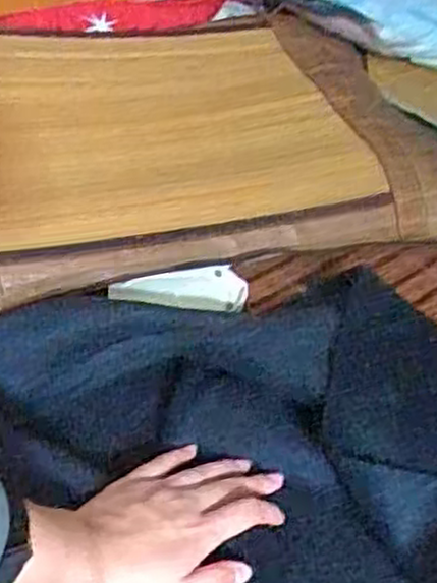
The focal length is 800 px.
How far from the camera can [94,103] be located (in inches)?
33.96

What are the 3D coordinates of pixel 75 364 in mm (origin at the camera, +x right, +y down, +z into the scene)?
(-115, 59, 637)

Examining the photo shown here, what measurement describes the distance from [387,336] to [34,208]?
1.113 ft

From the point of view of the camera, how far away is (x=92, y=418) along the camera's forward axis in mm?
607

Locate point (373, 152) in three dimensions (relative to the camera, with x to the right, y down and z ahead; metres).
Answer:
(0.161, -0.146, 0.860)

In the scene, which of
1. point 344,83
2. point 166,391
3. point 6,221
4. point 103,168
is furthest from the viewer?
point 344,83

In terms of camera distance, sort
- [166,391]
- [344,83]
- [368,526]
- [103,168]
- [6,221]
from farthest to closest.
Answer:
[344,83] > [103,168] > [6,221] > [166,391] > [368,526]

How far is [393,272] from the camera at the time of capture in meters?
0.790

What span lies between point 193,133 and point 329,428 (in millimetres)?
381

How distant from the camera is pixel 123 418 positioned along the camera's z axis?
61.0 centimetres

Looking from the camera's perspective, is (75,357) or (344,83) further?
(344,83)

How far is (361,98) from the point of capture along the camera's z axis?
3.006ft

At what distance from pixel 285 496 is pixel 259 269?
0.252 metres

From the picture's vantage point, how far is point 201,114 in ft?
2.847

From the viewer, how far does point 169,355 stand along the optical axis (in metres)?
0.649

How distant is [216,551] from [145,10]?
0.727 metres

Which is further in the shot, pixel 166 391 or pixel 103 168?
pixel 103 168

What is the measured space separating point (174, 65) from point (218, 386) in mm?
444

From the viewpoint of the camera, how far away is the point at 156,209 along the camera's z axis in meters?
0.776

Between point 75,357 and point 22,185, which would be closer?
point 75,357

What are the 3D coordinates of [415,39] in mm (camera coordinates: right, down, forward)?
(233, -302, 991)

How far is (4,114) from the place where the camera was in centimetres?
82.9

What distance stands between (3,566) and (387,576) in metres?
0.272
